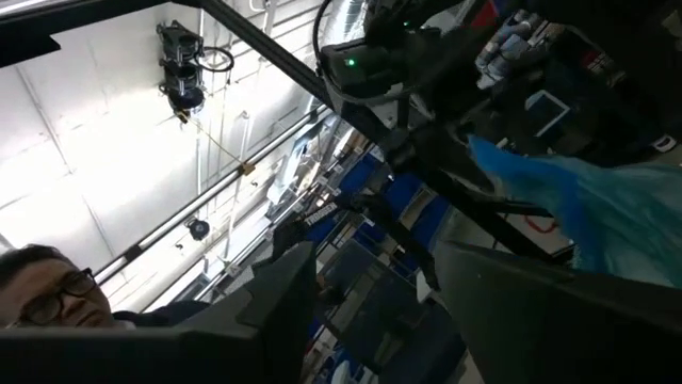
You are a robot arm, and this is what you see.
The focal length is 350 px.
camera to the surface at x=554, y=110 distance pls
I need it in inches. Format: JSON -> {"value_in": 87.2}
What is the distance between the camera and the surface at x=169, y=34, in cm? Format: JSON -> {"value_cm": 253.8}
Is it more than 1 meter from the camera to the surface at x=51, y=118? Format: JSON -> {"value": true}
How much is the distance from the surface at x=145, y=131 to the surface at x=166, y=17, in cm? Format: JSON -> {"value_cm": 103.9}
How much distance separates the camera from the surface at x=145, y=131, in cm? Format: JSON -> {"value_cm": 311.6}
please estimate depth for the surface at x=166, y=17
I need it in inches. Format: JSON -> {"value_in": 102.1}
